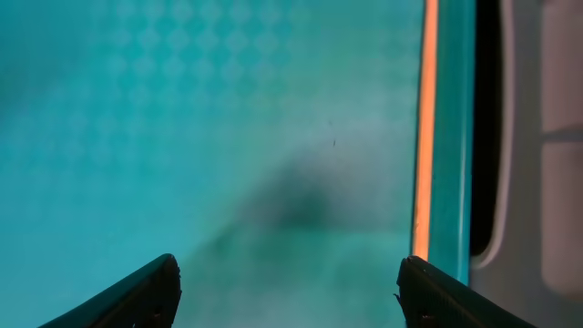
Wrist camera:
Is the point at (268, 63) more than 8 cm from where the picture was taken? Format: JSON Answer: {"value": true}
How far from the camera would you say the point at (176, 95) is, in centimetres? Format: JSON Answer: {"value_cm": 17.1}
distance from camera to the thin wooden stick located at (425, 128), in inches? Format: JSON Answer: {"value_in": 6.1}
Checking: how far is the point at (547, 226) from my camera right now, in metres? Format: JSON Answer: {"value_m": 0.144}
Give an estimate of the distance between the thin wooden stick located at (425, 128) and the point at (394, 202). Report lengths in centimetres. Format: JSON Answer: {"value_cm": 4.3}
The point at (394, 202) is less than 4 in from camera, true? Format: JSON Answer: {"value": false}
